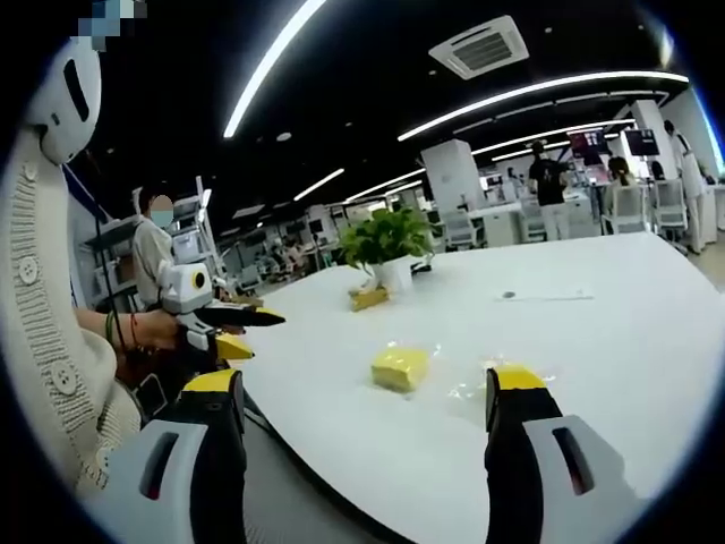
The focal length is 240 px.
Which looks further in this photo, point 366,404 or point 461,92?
point 461,92

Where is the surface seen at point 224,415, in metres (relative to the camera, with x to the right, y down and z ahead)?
(-0.052, 0.055, 0.065)

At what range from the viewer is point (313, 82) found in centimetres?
210.2

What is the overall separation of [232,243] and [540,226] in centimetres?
624.7

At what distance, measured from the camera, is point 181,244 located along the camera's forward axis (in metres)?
1.872

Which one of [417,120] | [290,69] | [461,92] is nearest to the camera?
[290,69]

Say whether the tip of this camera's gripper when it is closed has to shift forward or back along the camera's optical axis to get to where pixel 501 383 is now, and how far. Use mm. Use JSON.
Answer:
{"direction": "back", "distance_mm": 53}

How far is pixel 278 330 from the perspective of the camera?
2.814 feet

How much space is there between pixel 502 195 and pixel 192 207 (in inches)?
228.49

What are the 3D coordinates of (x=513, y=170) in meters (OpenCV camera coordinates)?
(3.700, -2.413, 4.725)

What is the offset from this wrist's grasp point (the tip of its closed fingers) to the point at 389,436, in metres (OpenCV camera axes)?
(0.024, 0.180, 0.145)

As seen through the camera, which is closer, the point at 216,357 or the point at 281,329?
the point at 216,357

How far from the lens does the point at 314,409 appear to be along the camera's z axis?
0.372m

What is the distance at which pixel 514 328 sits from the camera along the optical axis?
0.417 metres

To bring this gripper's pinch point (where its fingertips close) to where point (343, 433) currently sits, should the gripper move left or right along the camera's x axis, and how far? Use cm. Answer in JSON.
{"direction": "left", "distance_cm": 4.2}

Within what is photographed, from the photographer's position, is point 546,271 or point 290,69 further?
point 290,69

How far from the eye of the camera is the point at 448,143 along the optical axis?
4.706 m

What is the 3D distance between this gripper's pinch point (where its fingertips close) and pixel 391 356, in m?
0.310

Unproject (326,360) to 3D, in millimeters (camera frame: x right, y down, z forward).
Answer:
(-89, 223, 540)

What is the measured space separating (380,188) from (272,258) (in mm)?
3046

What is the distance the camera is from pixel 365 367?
1.545ft

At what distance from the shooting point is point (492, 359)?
0.359 metres

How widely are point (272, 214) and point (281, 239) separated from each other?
65.8 centimetres

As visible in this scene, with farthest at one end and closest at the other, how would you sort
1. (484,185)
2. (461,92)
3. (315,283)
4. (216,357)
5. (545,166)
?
(484,185)
(461,92)
(545,166)
(315,283)
(216,357)

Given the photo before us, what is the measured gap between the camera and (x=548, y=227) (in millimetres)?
2159

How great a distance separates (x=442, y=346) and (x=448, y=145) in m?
5.466

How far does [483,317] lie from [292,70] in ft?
8.955
